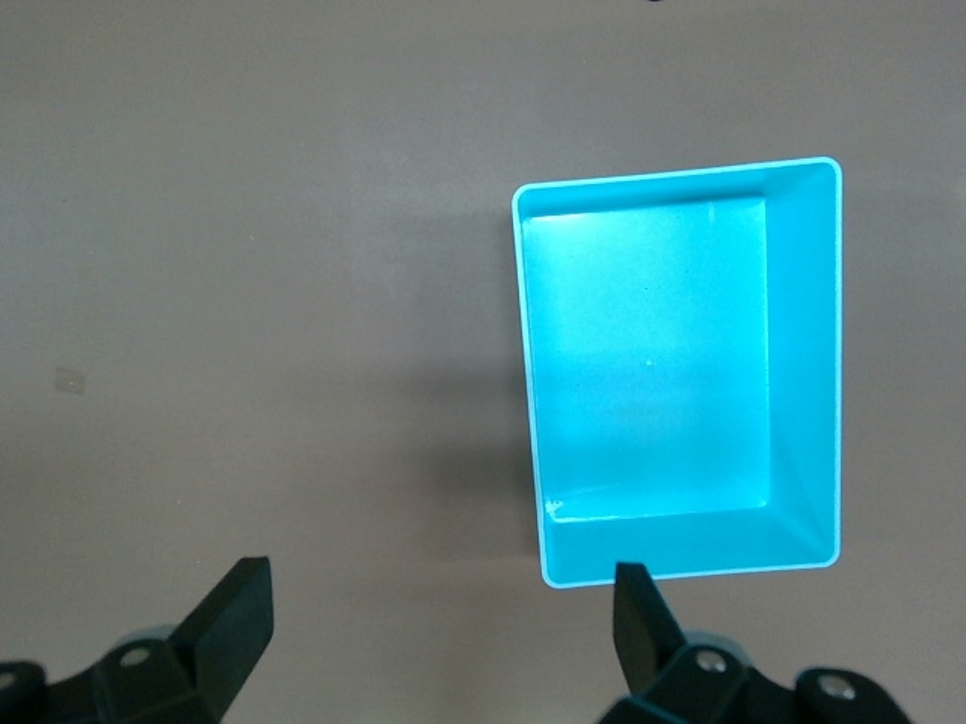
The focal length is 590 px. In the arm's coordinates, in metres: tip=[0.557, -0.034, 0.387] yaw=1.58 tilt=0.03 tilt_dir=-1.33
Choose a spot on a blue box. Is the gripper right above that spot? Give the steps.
Blue box: at (682, 290)
Going straight down, the gripper lands at: (482, 377)
Gap right in the image ≈ 0.183 m
Gap up in the image ≈ 0.079 m
Image right, in the arm's axes = (cos(yaw), sin(yaw)) = (cos(1.58), sin(1.58)) = (-0.009, 1.000)
Image up, in the arm's axes = (-sin(yaw), cos(yaw)) = (-1.000, -0.009)
Move = gap right × image right + gap up × image up = 0.183 × (-0.009, 1.000) + 0.079 × (-1.000, -0.009) = (-0.081, 0.182) m
Target = tip + move = (0.557, -0.034) + (-0.081, 0.182) = (0.476, 0.148) m
Distance to move = √((-0.081)² + 0.182²) = 0.199 m
Lined up (within 0.02 m)? 0.199 ≥ 0.02, so no
